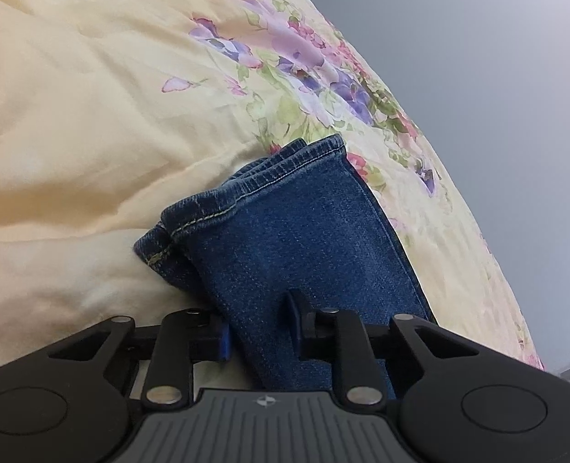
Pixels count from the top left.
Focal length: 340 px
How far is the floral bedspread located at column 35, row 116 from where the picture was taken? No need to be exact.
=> Around 11 cm
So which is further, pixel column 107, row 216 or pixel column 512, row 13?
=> Pixel column 512, row 13
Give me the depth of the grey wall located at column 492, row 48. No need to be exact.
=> Around 138 cm
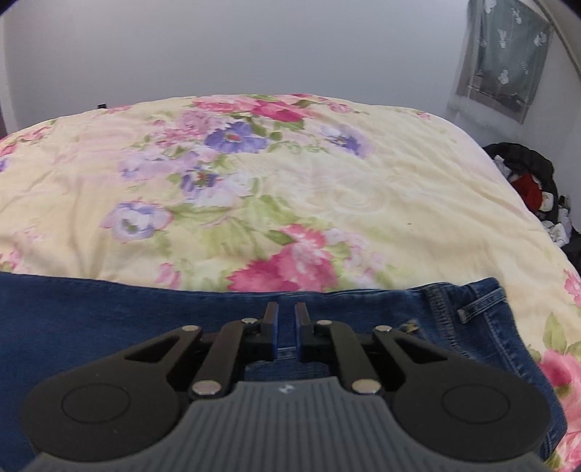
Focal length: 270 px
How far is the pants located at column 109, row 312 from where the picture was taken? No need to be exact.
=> Around 19 cm
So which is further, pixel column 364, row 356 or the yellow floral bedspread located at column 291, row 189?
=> The yellow floral bedspread located at column 291, row 189
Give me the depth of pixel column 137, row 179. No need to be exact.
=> Around 32 cm
